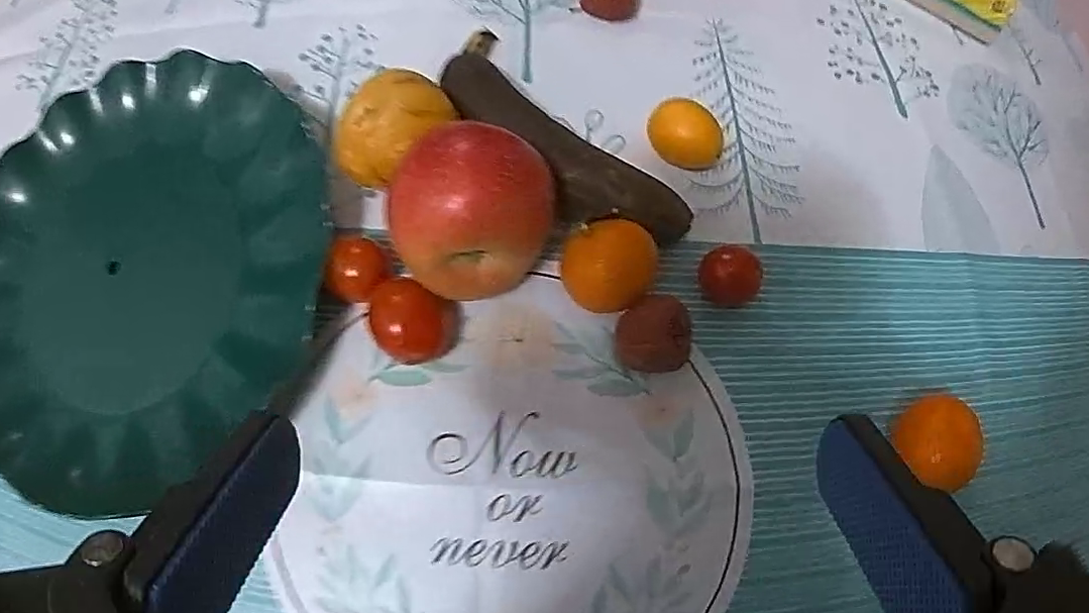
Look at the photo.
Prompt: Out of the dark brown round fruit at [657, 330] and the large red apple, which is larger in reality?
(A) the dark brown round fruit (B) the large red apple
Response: B

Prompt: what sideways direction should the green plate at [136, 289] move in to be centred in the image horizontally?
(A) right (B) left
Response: A

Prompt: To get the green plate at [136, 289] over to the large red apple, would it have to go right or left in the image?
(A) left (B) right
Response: B

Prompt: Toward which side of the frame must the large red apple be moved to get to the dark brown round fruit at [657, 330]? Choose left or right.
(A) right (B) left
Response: A

